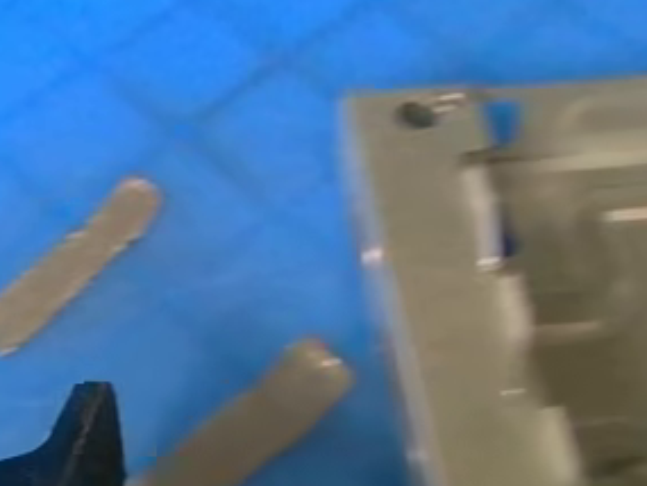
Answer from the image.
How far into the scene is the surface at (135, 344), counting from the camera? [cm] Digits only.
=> 21.9
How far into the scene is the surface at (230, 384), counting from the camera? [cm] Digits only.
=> 21.3
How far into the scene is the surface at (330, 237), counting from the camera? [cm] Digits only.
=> 23.8
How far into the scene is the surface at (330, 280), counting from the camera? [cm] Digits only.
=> 23.0
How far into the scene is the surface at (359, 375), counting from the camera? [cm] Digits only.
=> 21.5
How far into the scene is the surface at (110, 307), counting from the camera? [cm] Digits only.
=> 22.5
